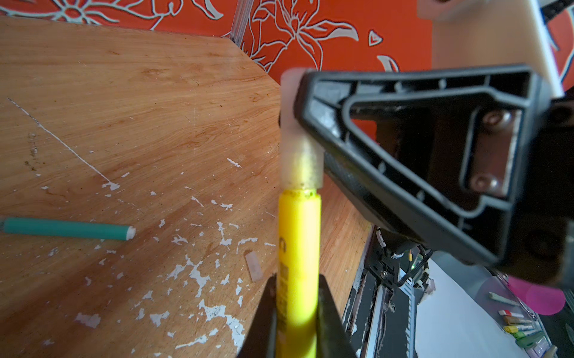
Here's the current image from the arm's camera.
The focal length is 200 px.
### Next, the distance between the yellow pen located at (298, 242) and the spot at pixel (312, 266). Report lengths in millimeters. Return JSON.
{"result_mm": 10}

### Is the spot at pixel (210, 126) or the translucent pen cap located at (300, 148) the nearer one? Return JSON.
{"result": "translucent pen cap located at (300, 148)"}

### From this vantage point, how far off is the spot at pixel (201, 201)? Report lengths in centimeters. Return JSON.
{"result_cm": 30.3}

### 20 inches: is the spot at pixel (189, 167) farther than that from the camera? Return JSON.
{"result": false}

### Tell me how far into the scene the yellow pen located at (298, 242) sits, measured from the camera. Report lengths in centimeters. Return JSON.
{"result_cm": 6.5}

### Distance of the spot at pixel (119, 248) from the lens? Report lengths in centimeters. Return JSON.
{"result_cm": 22.5}

